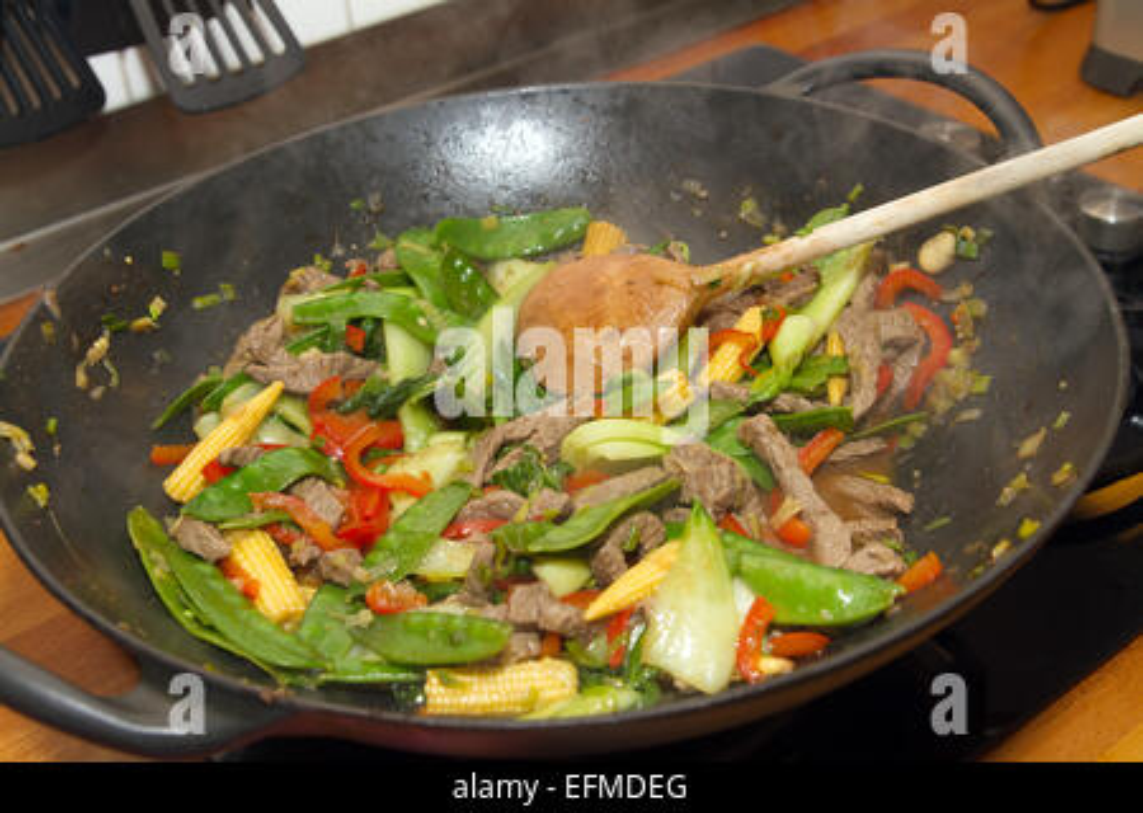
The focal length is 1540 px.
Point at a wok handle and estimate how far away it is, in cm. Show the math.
Location: (920, 72)
Opposite edges: (773, 82), (1035, 125)
Size in the image = √((1035 - 773)² + (125 - 82)²) = 266 px
Physical size ≈ 9.2 cm
Depth = focal length · physical size / size in the image = 1540 · 9.2 / 266 = 53.3 cm
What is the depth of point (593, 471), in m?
0.501
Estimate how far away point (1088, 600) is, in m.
0.453
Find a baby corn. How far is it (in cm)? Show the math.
Location: (501, 687)
Opposite edges: (425, 694), (577, 679)
Size in the image = √((577 - 425)² + (694 - 679)²) = 153 px
Physical size ≈ 4.2 cm
Depth = focal length · physical size / size in the image = 1540 · 4.2 / 153 = 42.3 cm
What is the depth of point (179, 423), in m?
0.531
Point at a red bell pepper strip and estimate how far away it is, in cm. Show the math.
Location: (933, 356)
Opposite edges: (915, 407), (933, 313)
Size in the image = √((933 - 915)² + (407 - 313)²) = 96 px
Physical size ≈ 3.3 cm
Depth = focal length · physical size / size in the image = 1540 · 3.3 / 96 = 52.9 cm
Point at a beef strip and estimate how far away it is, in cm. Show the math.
Location: (798, 489)
Opposite edges: (753, 417), (844, 560)
Size in the image = √((844 - 753)² + (560 - 417)²) = 169 px
Physical size ≈ 5.3 cm
Depth = focal length · physical size / size in the image = 1540 · 5.3 / 169 = 48.3 cm
